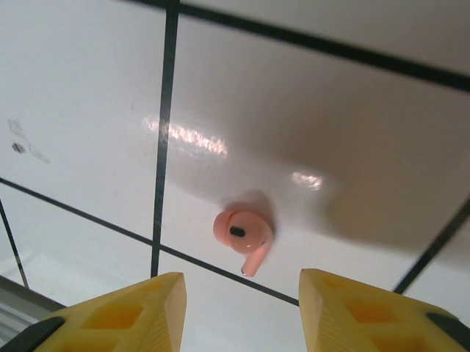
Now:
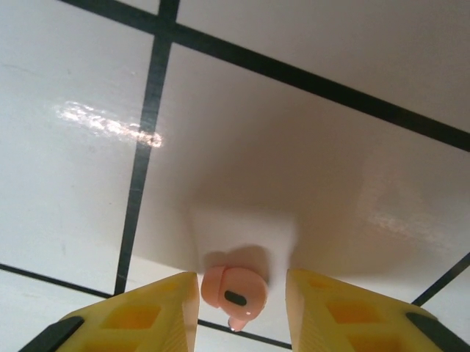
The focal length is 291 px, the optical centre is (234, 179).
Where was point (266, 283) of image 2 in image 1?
[275, 232]
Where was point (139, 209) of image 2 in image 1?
[167, 157]
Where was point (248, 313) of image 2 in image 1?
[252, 251]
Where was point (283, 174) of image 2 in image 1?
[276, 120]
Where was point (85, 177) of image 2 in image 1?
[129, 129]
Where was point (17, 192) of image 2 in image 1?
[85, 144]
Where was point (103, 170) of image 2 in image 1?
[141, 122]
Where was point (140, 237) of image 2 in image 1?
[169, 184]
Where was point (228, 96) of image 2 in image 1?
[225, 51]
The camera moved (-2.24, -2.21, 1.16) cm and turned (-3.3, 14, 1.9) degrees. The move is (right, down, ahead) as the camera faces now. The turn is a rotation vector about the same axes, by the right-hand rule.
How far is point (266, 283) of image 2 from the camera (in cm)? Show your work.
In image 1: (275, 232)
Lens distortion: small
With the camera's turn undone = (275, 232) rotated by (3.3, -14, -1.9) degrees = (205, 214)
Disparity in y = 214 - 283 = -69 px
Pixels from centre = 214 - 179 = 35 px
Depth = (focal length * move down - pixels from centre * move ahead) / disparity = (291 * (-2.21) - 35 * 1.16) / (-69) = (-643.11 - 40.6) / (-69) = -683.71 / (-69) = 9.9 cm
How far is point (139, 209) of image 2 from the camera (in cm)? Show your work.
In image 1: (167, 157)
Lens distortion: small
With the camera's turn undone = (167, 157) rotated by (3.3, -14, -1.9) degrees = (84, 141)
Disparity in y = 141 - 209 = -68 px
Pixels from centre = 141 - 179 = -38 px
Depth = (focal length * move down - pixels from centre * move ahead) / disparity = (291 * (-2.21) - (-38) * 1.16) / (-68) = (-643.11 - (-44.08)) / (-68) = -599.03 / (-68) = 8.8 cm
